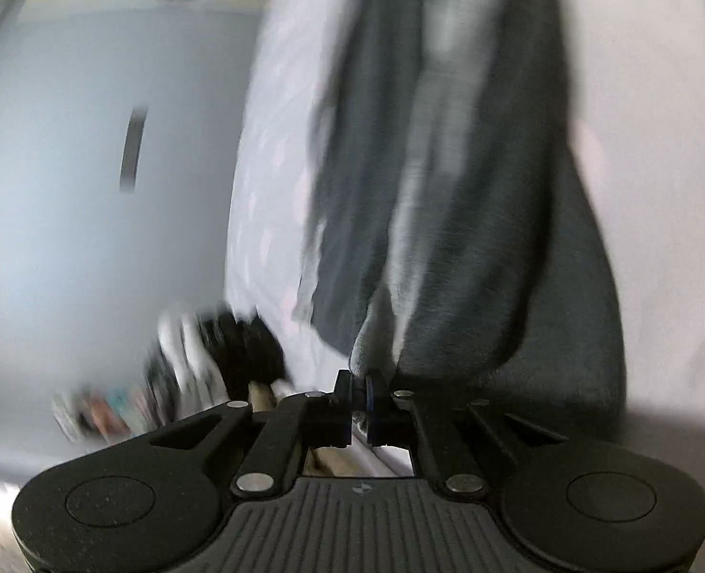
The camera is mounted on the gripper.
which one closer to camera, the spot at column 501, row 285 or the spot at column 366, row 537?
the spot at column 366, row 537
What's the range from the camera to the spot at column 102, row 301? No need to be exact.
5 ft
How much is the distance from the spot at column 180, row 62 to the spot at column 501, row 285? No need to be exact.
7 ft
Distance from camera: which is greater, the spot at column 281, row 477 or the spot at column 180, row 62?
the spot at column 180, row 62
How far are the spot at column 64, row 177 and the spot at column 281, row 477 from each other? No need to be exact.
7 ft
Judge whether the spot at column 193, row 248 lies more than 8 ft away from the camera.
no
Would the spot at column 64, row 177 be more than 2 ft from the camera in this shot?
yes
